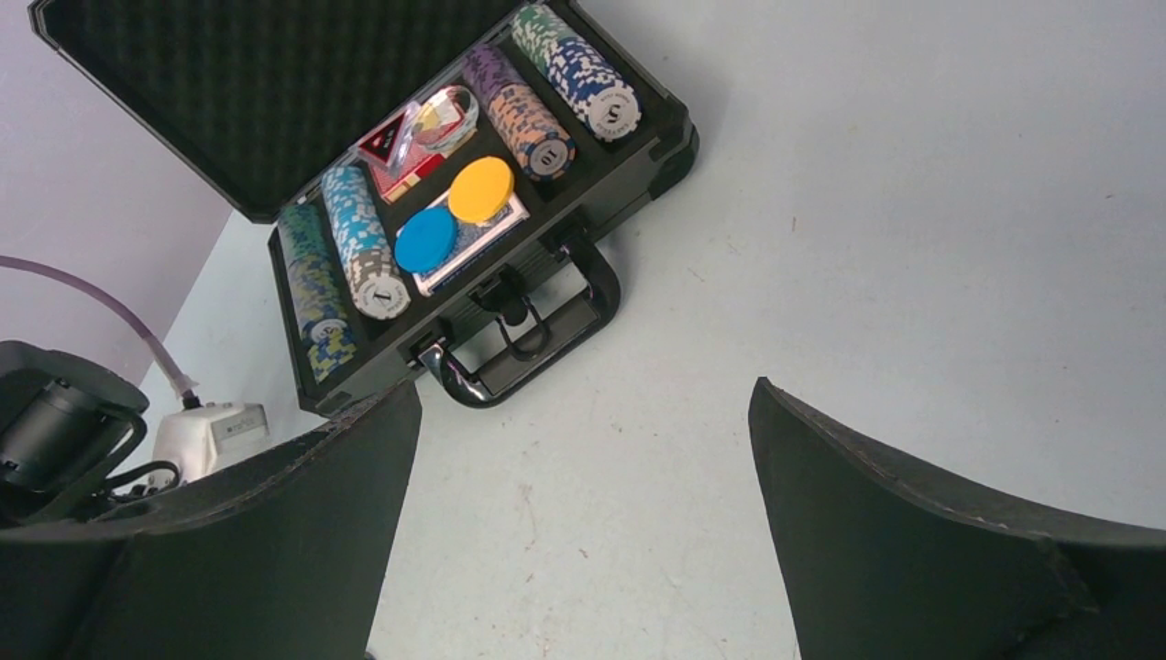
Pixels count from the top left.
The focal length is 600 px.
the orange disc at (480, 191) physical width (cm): 5.2
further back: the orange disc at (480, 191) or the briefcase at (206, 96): briefcase
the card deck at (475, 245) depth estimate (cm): 39.5
